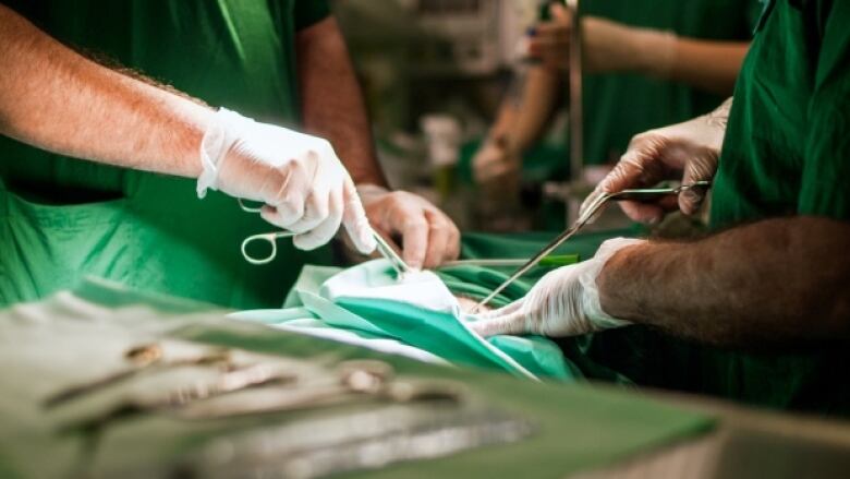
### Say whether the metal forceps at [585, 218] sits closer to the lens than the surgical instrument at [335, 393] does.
No.

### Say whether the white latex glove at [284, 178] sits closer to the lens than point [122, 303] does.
No.

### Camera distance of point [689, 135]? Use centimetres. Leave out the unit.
108

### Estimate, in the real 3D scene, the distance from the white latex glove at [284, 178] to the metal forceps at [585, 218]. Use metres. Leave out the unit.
0.24

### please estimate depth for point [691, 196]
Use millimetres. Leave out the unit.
1037

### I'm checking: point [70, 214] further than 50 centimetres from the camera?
Yes.

